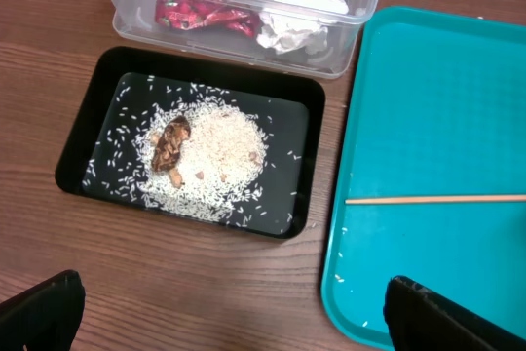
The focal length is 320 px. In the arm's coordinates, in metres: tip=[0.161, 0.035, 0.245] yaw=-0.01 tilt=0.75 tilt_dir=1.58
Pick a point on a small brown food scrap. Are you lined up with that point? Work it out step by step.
Small brown food scrap: at (177, 132)
Spot straight below the gripper: (237, 277)
Offset right in the image: about -0.071 m
Offset up in the image: about 0.160 m
Image right, in the arm's axes = (cos(yaw), sin(yaw)) = (cos(-0.01), sin(-0.01)) = (1.000, -0.010)
Image up, in the arm's axes = (-sin(yaw), cos(yaw)) = (0.010, 1.000)
Move = offset right * image right + offset up * image up = -0.071 * (1.000, -0.010) + 0.160 * (0.010, 1.000) = (-0.069, 0.161) m
New position = tip + move = (0.161, 0.035) + (-0.069, 0.161) = (0.092, 0.196) m
Length of the move = sqrt((-0.069)^2 + 0.161^2) = 0.175 m
Lined up (within 0.02 m)? 0.175 >= 0.02, so no
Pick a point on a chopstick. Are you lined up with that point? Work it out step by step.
Chopstick: at (463, 198)
Spot straight below the gripper: (237, 277)
Offset right in the image: about 0.253 m
Offset up in the image: about 0.087 m
Image right, in the arm's axes = (cos(yaw), sin(yaw)) = (cos(-0.01), sin(-0.01)) = (1.000, -0.010)
Image up, in the arm's axes = (-sin(yaw), cos(yaw)) = (0.010, 1.000)
Move = offset right * image right + offset up * image up = 0.253 * (1.000, -0.010) + 0.087 * (0.010, 1.000) = (0.254, 0.084) m
New position = tip + move = (0.161, 0.035) + (0.254, 0.084) = (0.415, 0.119) m
Length of the move = sqrt(0.254^2 + 0.084^2) = 0.268 m
Lined up (within 0.02 m)? 0.268 >= 0.02, so no
